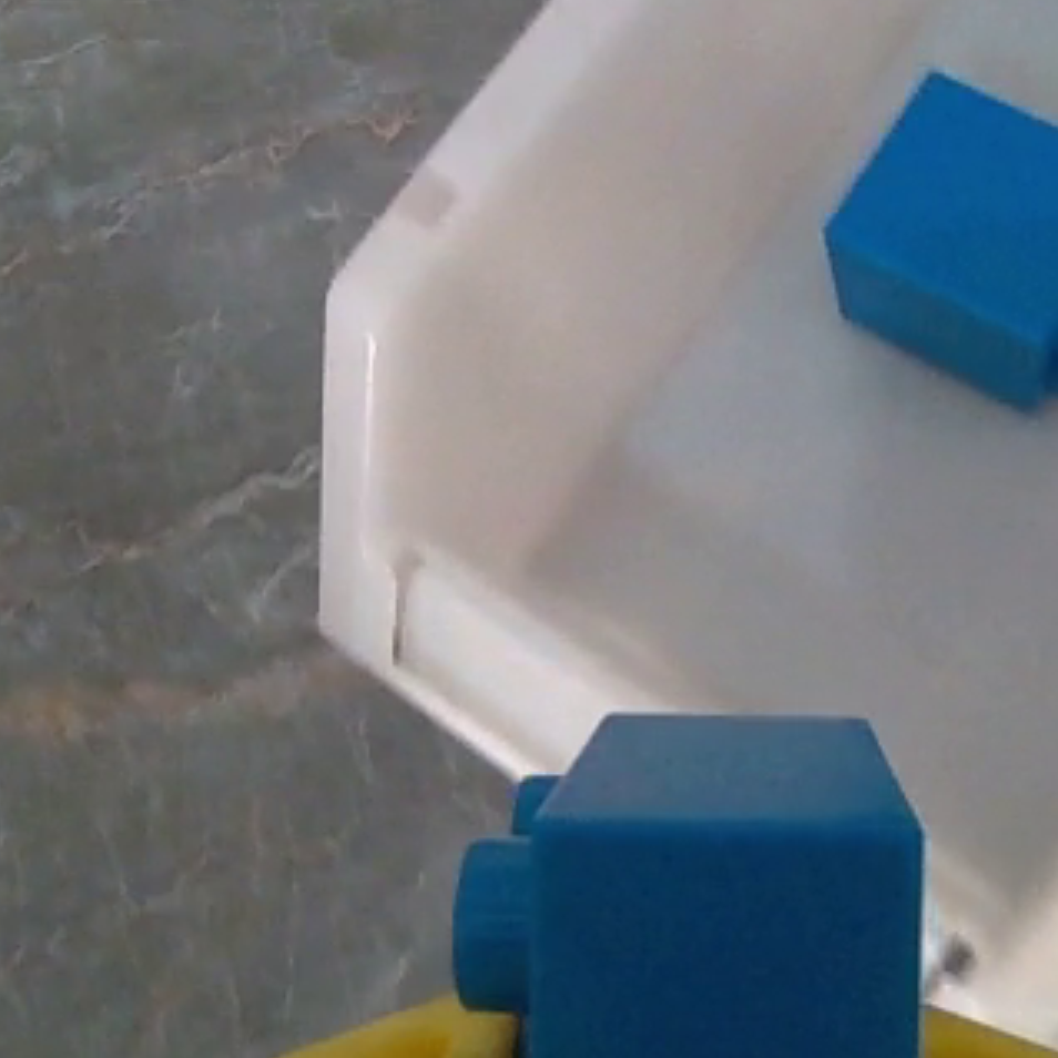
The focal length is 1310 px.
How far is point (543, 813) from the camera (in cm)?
6.4
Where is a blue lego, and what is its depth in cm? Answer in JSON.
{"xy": [993, 237], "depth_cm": 19.2}
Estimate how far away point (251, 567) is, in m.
0.241
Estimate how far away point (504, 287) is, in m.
0.173
